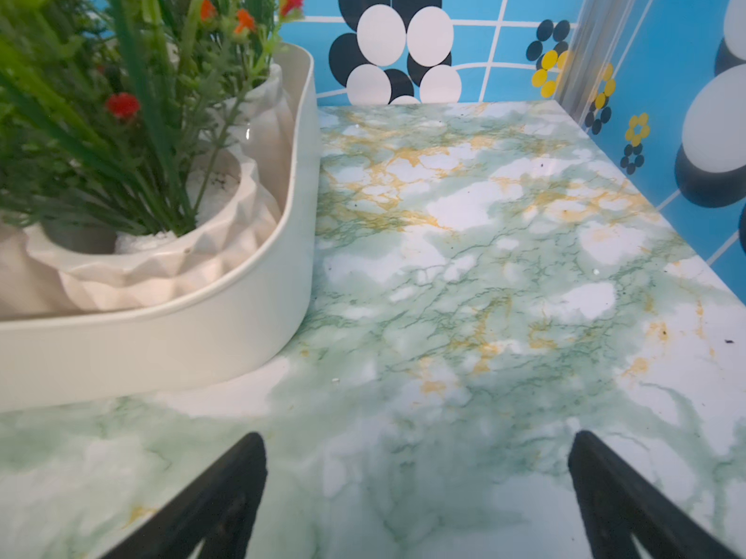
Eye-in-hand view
Query: Lateral offset, tool tip to the box at x=185, y=346? Reply in plain English.
Result: Close to 89 mm left.
Query: Work out how far left or right the pot at x=160, y=267 is from the claw. Reply in plain English.
Result: Should be 89 mm left.
Query: Please estimate how far the pot at x=160, y=267 lies ahead of the gripper tips along its pointing axis. Reply in plain English.
Result: 38 mm from the fingertips.
